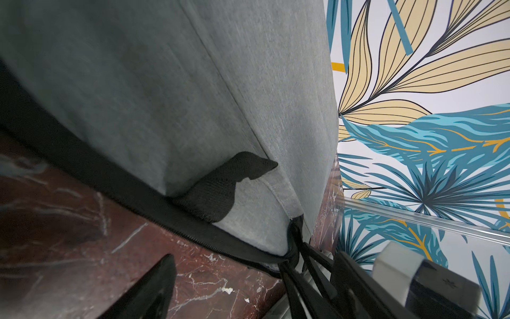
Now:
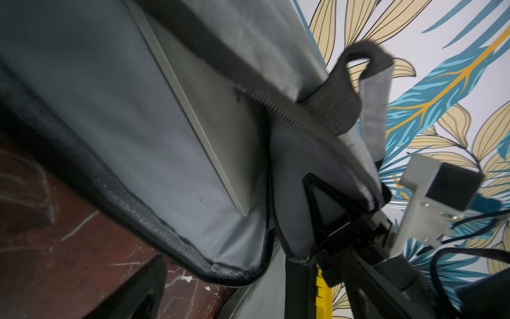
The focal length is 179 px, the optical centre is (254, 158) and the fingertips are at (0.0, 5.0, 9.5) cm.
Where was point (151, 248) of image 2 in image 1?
[195, 259]
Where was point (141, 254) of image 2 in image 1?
[185, 266]
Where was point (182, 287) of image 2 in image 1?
[222, 299]
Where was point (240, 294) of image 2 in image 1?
[279, 310]
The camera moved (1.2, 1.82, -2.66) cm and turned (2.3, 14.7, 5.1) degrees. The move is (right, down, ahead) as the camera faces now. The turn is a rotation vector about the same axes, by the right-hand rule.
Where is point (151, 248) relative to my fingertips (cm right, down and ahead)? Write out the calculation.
Match in image 1: (195, 259)
Lens distortion: small
Corrected for the turn = (195, 259) rotated by (-2.3, -14.7, -5.1) degrees = (147, 290)
Shift in y = 290 − 248 = 42 px
Pixels from centre = 290 − 158 = 132 px
Depth = (focal length × move down − pixels from centre × move ahead) ÷ shift = (179 × 1.82 − 132 × (-2.66)) ÷ 42 = (325.78 − (-351.12)) ÷ 42 = 676.9 ÷ 42 = 16.1 cm
Right of the camera ≈ -9.3 cm
Down from the camera ≈ 7.5 cm
Offset = (right, down, depth) − fingertips = (-9.3, 7.5, 16.1) − (0.0, 5.0, 9.5) = (-9.3, 2.5, 6.6) cm
Between the fingers? no
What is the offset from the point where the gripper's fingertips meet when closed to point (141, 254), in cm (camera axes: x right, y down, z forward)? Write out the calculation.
Match in image 1: (185, 266)
Lens distortion: small
Corrected for the turn = (185, 266) rotated by (-2.3, -14.7, -5.1) degrees = (135, 302)
Shift in y = 302 − 254 = 48 px
Pixels from centre = 302 − 158 = 144 px
Depth = (focal length × move down − pixels from centre × move ahead) ÷ shift = (179 × 1.82 − 144 × (-2.66)) ÷ 48 = (325.78 − (-383.04)) ÷ 48 = 708.82 ÷ 48 = 14.8 cm
Right of the camera ≈ -9.3 cm
Down from the camera ≈ 7.4 cm
Offset = (right, down, depth) − fingertips = (-9.3, 7.4, 14.8) − (0.0, 5.0, 9.5) = (-9.3, 2.4, 5.3) cm
Between the fingers? no
